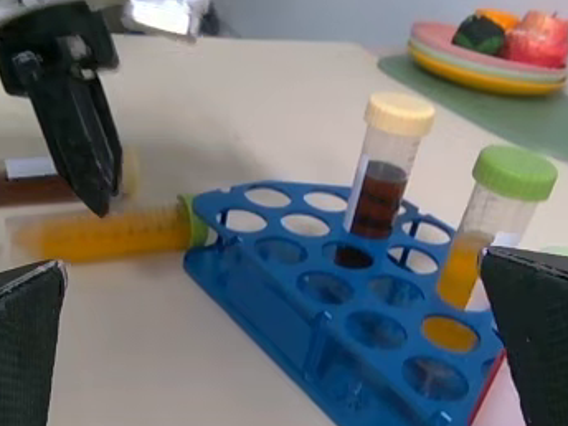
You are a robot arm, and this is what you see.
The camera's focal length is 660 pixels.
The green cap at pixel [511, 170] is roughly 3 centimeters across.
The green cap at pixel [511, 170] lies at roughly 28 centimeters from the camera.
